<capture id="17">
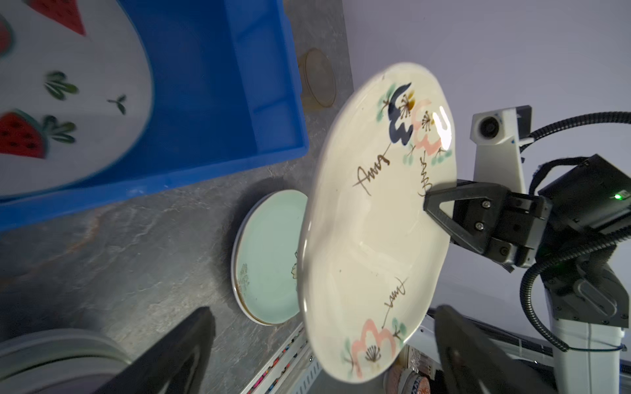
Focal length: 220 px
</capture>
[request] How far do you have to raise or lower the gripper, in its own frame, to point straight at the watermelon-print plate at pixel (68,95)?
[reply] Up 7.3 cm
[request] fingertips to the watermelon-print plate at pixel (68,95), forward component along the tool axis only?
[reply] ~14.1 cm
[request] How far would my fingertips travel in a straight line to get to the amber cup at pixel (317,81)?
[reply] ~33.0 cm
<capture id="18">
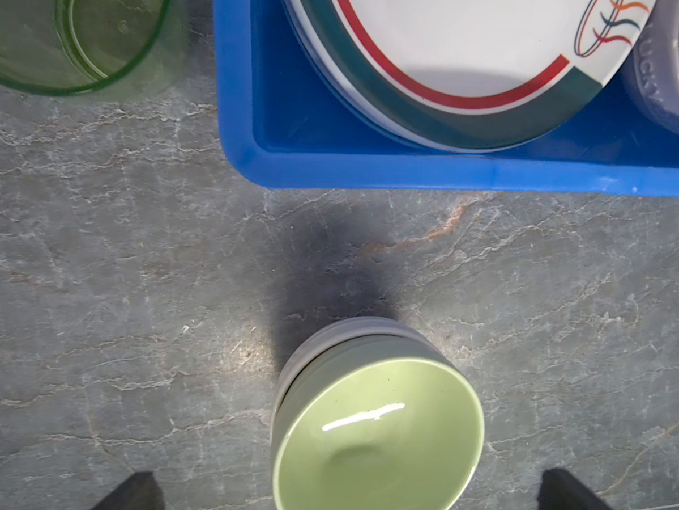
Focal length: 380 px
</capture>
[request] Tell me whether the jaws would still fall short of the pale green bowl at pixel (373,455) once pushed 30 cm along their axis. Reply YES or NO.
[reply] NO
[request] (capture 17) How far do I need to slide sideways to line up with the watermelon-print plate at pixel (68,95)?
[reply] Left 20.7 cm
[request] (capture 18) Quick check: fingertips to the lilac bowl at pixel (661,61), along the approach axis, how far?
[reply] ~15.9 cm
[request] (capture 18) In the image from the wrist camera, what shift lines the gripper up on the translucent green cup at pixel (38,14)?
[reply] Left 15.1 cm, up 11.2 cm
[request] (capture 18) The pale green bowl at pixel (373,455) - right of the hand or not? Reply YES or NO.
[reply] YES
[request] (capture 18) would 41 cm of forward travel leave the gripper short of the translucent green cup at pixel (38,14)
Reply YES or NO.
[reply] NO
